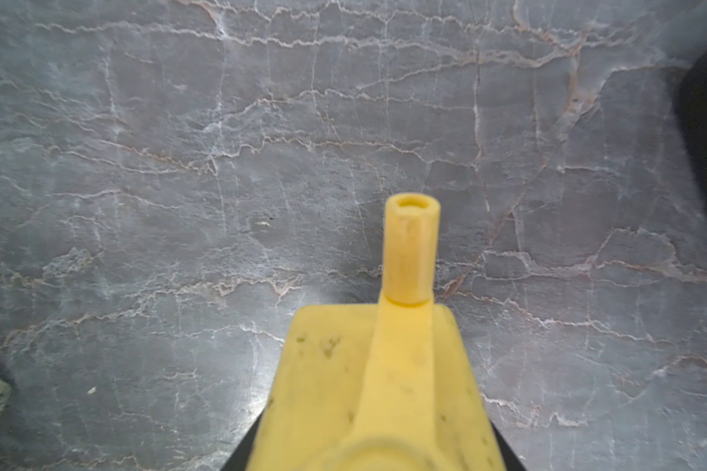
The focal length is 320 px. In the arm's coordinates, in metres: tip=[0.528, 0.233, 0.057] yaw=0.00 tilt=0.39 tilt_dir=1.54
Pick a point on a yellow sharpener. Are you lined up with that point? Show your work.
Yellow sharpener: at (427, 466)
Spot straight below the gripper: (378, 362)
Offset right in the picture ≈ 0.007 m
Offset up in the picture ≈ 0.019 m (measured parallel to the ground, though from here the point appears below the landing spot)
Picture right, in the arm's axes = (cos(yaw), sin(yaw)) = (cos(0.00), sin(0.00)) = (1.000, 0.000)
Picture up, in the arm's axes = (-sin(yaw), cos(yaw)) = (0.000, 1.000)
Move = offset right × picture right + offset up × picture up = 0.007 × (1.000, 0.000) + 0.019 × (0.000, 1.000) = (0.007, 0.019) m
New position = tip + move = (0.528, 0.233) + (0.007, 0.019) = (0.535, 0.252) m
Length of the move = √(0.007² + 0.019²) = 0.02025 m
Lined up (within 0.02 m)? 0.02025 ≥ 0.02, so no
